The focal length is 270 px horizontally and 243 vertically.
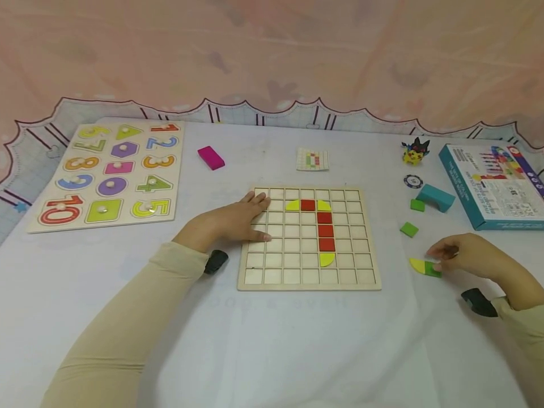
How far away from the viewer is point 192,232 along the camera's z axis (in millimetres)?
374

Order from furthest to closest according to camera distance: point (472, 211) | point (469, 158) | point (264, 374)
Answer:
point (469, 158)
point (472, 211)
point (264, 374)

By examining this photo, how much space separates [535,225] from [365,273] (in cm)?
34.1

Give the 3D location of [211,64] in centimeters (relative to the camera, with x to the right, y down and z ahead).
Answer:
(-11.2, -28.9, 52.5)

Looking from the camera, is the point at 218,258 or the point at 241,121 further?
the point at 241,121

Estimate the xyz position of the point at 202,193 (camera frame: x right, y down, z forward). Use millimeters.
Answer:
(-130, -22, 536)

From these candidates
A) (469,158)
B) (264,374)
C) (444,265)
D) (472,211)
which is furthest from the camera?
(469,158)

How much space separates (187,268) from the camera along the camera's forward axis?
35.2cm

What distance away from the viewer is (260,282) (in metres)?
0.423

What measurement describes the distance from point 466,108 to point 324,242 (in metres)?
0.465

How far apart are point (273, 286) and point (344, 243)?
142 mm

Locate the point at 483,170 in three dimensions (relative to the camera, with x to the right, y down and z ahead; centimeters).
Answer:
(43.4, -7.7, 51.3)

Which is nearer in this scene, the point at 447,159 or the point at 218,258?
the point at 218,258

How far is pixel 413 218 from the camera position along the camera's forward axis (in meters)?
0.487

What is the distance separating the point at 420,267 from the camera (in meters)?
0.427

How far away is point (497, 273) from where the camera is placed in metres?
0.323

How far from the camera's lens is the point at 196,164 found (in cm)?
57.8

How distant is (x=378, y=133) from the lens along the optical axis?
0.638 meters

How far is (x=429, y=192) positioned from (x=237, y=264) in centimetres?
38.9

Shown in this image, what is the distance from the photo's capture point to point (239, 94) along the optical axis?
0.583 metres

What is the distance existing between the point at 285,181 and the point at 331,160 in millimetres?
123

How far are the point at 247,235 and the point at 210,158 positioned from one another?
0.228 m

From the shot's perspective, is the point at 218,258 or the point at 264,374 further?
the point at 218,258
